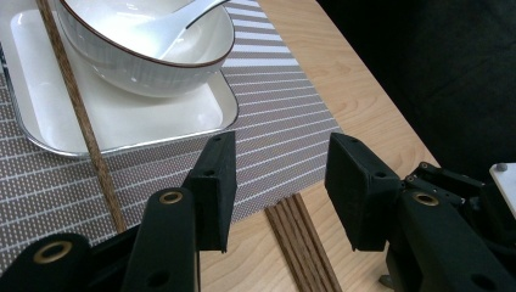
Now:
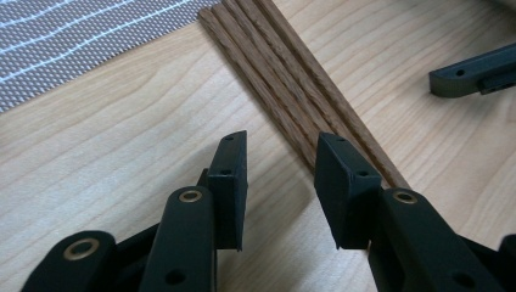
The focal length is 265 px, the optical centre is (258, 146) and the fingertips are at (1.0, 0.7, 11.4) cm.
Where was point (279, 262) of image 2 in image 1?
out of view
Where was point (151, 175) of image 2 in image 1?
out of view
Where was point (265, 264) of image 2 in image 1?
out of view
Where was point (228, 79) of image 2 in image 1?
[277, 256]
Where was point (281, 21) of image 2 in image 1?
[309, 222]
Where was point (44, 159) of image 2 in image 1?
out of view
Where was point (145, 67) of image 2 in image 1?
[234, 239]
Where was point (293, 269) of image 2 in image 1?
out of view
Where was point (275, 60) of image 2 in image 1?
[305, 250]
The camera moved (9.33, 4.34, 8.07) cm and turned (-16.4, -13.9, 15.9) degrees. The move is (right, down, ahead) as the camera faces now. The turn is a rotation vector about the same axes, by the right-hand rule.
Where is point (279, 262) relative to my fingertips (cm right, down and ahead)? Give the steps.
In image 1: out of view, so can't triangulate
Depth by eye ~ 10.2 cm
Right of the camera = (x - centre x) * depth / focal length = (279 - 258) * 10.2 / 265 = 0.8 cm
Down from the camera = (y - centre y) * depth / focal length = (262 - 146) * 10.2 / 265 = 4.5 cm
Offset = (right, down, depth) - fingertips = (0.8, 4.5, 10.2) - (1.0, 0.7, 11.4) = (-0.2, 3.8, -1.2) cm
Between the fingers? no
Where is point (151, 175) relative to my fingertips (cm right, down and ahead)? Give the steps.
In image 1: out of view, so can't triangulate
Depth by eye ~ 10.5 cm
Right of the camera = (x - centre x) * depth / focal length = (151 - 258) * 10.5 / 265 = -4.2 cm
Down from the camera = (y - centre y) * depth / focal length = (175 - 146) * 10.5 / 265 = 1.1 cm
Offset = (right, down, depth) - fingertips = (-4.2, 1.1, 10.5) - (1.0, 0.7, 11.4) = (-5.2, 0.4, -0.9) cm
Between the fingers? no
